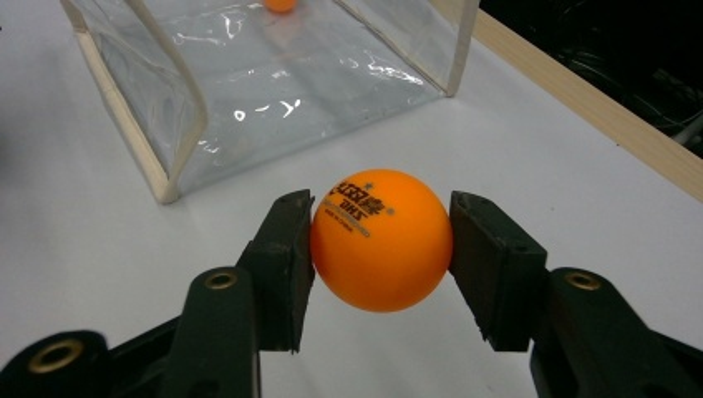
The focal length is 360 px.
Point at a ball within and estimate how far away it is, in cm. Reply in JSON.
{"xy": [382, 228], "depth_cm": 7.1}
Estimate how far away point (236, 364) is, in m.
0.048
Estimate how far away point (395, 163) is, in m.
0.260
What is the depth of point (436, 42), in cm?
36.0
